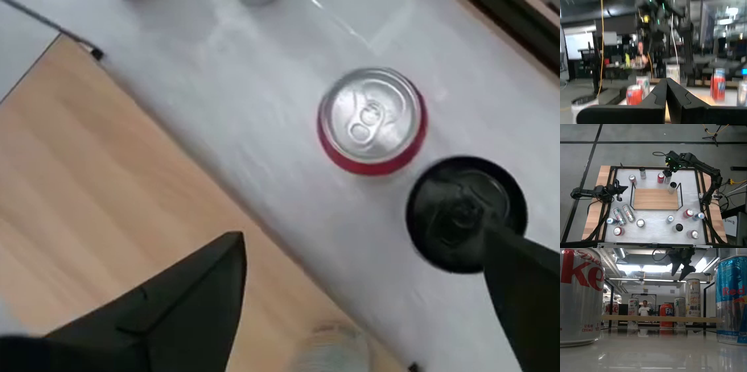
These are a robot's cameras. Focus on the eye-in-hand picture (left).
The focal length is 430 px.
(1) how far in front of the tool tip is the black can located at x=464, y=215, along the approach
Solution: 8.2 cm in the pointing direction.
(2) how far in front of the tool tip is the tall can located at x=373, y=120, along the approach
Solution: 13.9 cm in the pointing direction.
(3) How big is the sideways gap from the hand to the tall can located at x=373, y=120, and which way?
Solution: I'd say 1.5 cm right.
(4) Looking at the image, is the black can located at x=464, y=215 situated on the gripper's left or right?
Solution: I'm going with right.
